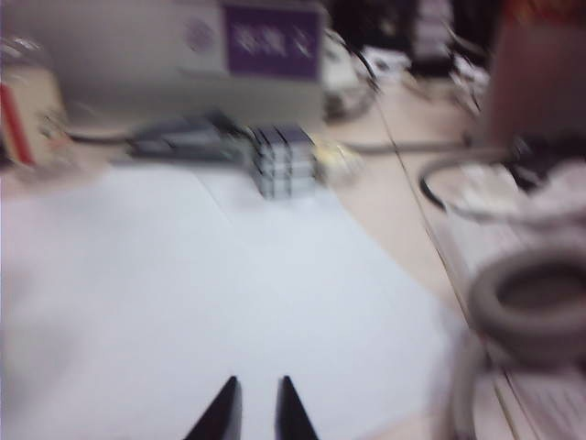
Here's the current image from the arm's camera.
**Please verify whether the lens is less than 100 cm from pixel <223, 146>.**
yes

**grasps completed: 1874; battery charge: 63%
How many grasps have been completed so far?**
So far, 1874 grasps have been completed.

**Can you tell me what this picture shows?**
It's a blurry view of a cluttered table with a large white sheet, a small cube with a grid of squares, some cables and a purple sign with white writing at the back, with two dark gripper tips at the bottom edge.

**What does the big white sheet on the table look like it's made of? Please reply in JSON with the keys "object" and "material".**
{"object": "big white sheet", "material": "probably paper"}

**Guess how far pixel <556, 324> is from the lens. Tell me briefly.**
Roughly 24.2 cm from the viewpoint.

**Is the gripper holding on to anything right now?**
No, the gripper's dark fingertips don't appear to be holding anything.

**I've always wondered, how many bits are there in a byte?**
There are eight bits in a byte.

